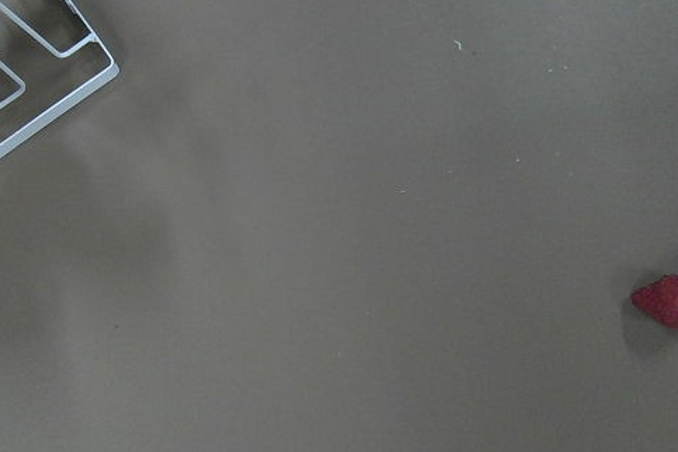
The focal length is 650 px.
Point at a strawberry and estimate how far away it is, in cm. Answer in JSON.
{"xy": [668, 301], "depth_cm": 36.7}
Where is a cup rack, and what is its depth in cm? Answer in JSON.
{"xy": [7, 45], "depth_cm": 44.8}
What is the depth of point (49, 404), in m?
0.404
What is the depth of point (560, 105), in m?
0.416
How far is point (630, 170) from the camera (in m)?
0.406
